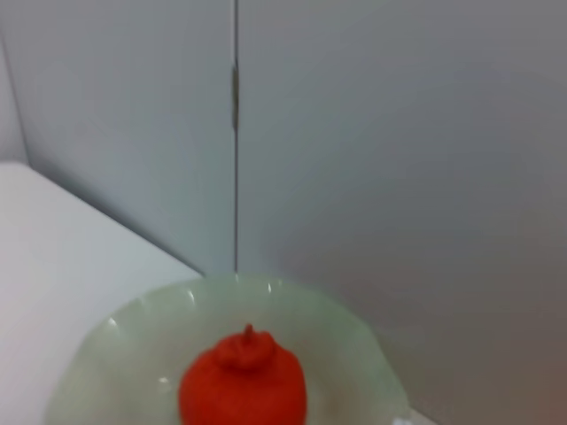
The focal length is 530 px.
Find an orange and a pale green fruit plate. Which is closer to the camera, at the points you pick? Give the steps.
Orange: at (244, 386), depth ≈ 34.4 cm
Pale green fruit plate: at (354, 353), depth ≈ 38.3 cm
Comparison: 34.4 < 38.3
Answer: orange
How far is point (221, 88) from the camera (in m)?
0.401
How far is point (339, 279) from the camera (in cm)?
39.7
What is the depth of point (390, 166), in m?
0.328
